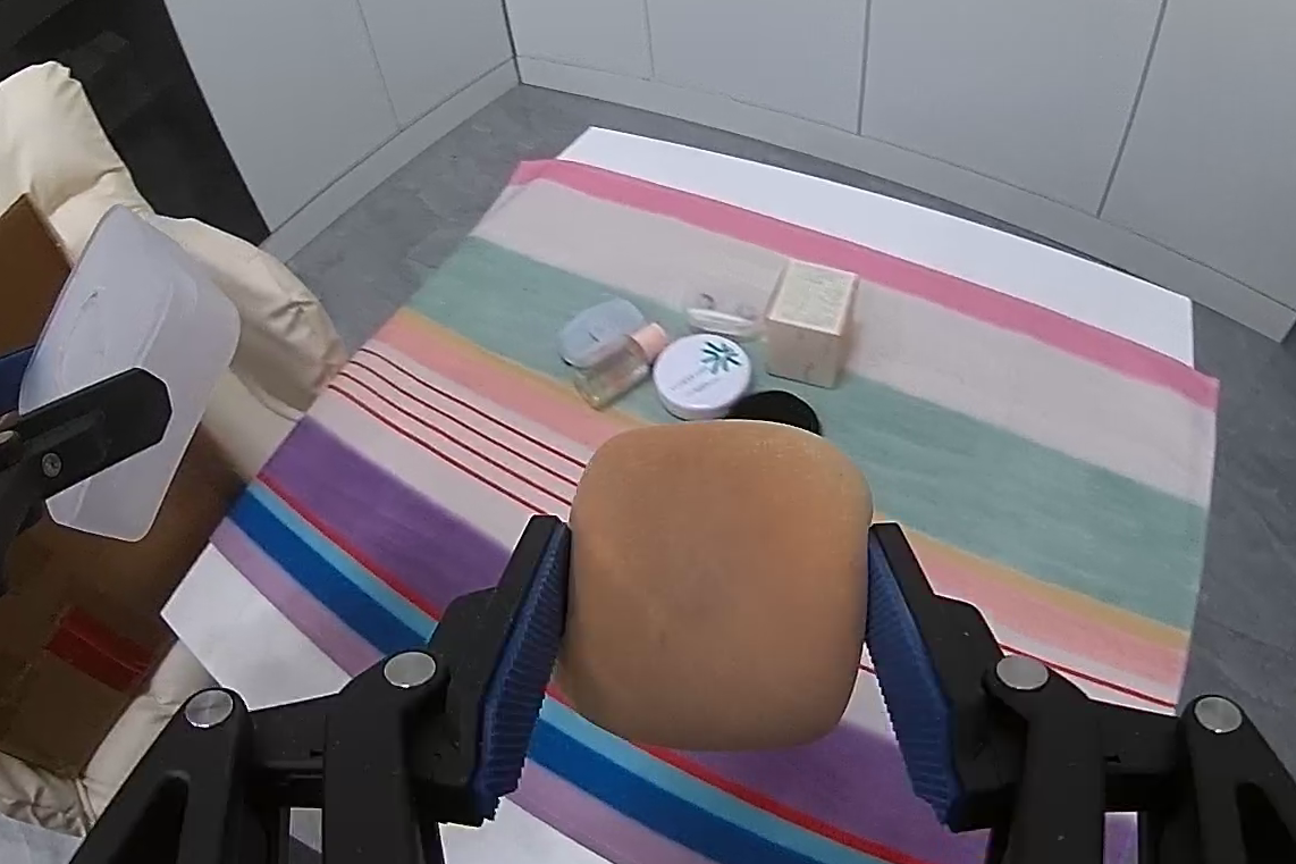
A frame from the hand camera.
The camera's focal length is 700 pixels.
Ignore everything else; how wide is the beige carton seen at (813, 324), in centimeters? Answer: Close to 4.6 centimeters.
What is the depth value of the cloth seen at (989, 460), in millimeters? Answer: Estimated at 373 millimeters.
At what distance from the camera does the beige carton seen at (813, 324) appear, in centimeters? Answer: Depth: 38.0 centimeters.
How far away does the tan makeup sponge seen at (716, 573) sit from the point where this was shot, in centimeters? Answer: Estimated at 10.6 centimeters.
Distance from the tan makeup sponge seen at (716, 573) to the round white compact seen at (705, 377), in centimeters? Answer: About 29.9 centimeters, straight-line.
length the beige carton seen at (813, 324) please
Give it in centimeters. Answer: Roughly 6.8 centimeters at its longest.
